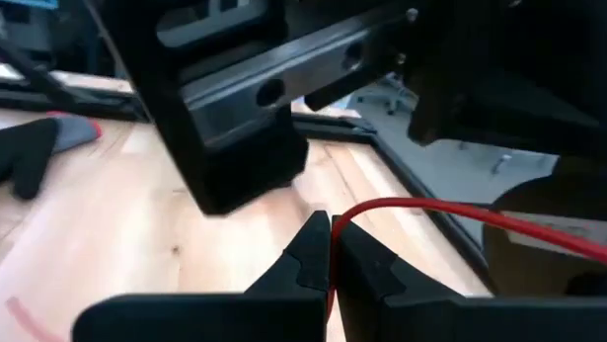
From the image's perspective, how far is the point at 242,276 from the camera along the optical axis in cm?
28.8

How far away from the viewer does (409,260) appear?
356mm

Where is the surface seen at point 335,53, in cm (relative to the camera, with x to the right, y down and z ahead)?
(0.6, -2.3, 6.3)

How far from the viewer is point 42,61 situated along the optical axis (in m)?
2.04

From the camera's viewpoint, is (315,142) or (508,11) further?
(315,142)

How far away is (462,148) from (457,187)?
0.87m

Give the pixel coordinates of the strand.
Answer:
[350, 213]

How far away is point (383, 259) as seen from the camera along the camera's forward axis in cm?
7.2

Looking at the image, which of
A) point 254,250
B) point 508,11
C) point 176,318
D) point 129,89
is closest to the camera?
point 176,318

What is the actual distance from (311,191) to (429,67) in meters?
0.36

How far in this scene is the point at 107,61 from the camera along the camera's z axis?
6.908ft

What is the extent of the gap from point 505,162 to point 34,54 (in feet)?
11.61

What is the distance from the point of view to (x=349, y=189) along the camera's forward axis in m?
0.46

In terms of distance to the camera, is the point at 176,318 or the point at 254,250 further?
the point at 254,250

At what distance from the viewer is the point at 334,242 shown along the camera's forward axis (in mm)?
88

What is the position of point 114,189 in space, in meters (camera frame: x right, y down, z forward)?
(-0.209, 0.020, 0.350)

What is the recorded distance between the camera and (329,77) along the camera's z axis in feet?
0.22

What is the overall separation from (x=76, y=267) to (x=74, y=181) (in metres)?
0.13
